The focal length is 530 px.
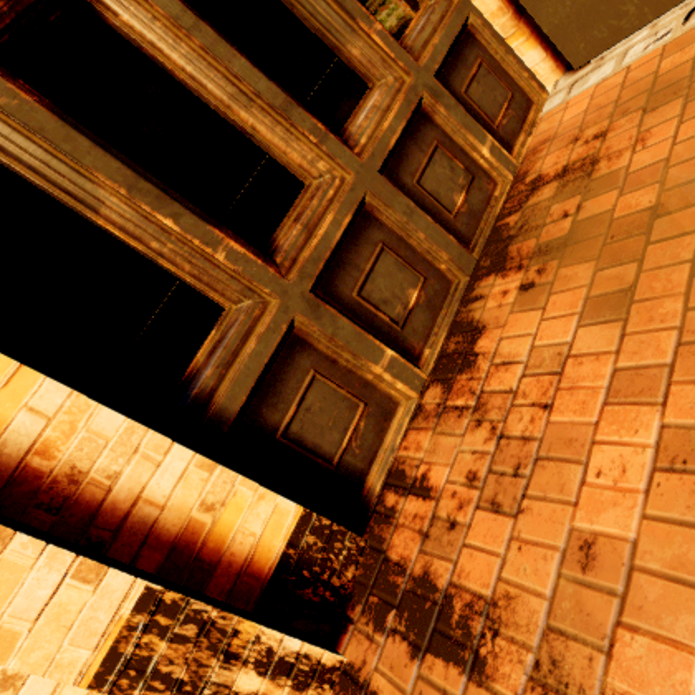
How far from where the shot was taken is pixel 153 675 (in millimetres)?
1672

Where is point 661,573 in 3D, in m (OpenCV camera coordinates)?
(0.74, 0.53, 1.22)

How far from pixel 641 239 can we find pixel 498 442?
3.00 feet

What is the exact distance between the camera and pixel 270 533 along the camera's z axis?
203 centimetres

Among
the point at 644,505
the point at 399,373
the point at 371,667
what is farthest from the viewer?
the point at 399,373

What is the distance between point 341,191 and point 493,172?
1.07m

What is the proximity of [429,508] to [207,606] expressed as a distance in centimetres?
81

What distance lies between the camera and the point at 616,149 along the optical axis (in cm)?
227

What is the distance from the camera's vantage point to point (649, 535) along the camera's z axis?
1278 mm

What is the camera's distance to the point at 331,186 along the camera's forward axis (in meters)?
2.49

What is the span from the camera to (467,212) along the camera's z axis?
2897mm

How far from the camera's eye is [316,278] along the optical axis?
7.77 feet

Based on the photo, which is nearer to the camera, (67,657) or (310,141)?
(67,657)

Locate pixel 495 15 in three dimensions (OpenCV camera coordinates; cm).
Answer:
(90, -200, 300)

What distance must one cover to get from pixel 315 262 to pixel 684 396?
5.02ft

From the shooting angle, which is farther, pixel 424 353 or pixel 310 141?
pixel 424 353

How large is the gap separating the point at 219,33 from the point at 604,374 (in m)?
2.11

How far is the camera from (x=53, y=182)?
2.00m

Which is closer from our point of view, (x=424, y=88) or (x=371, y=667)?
(x=371, y=667)

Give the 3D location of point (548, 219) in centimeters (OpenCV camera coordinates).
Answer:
(96, -61, 241)

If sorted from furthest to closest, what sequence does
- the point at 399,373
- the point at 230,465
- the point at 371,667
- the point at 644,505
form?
the point at 399,373
the point at 230,465
the point at 371,667
the point at 644,505

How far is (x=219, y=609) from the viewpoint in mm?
1772

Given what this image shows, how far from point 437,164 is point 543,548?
206cm
